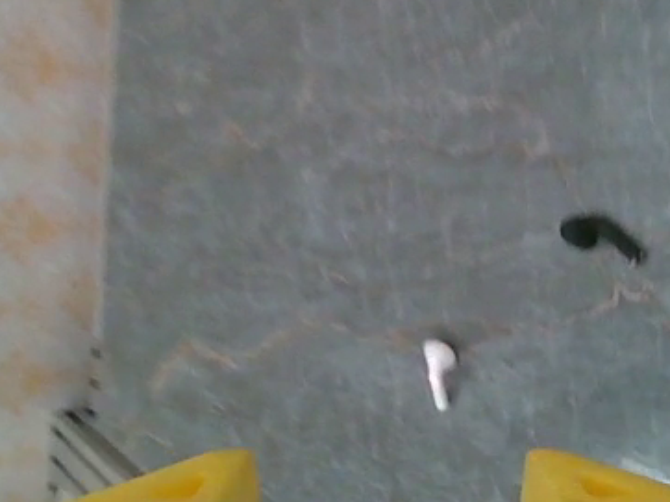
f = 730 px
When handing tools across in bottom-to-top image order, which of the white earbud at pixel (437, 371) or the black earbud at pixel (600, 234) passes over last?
The black earbud.
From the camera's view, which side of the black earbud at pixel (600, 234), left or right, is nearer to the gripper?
Left.
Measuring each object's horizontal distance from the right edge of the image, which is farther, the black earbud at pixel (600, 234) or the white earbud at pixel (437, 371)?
The white earbud.
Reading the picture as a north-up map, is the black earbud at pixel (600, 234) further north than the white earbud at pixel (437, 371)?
Yes.
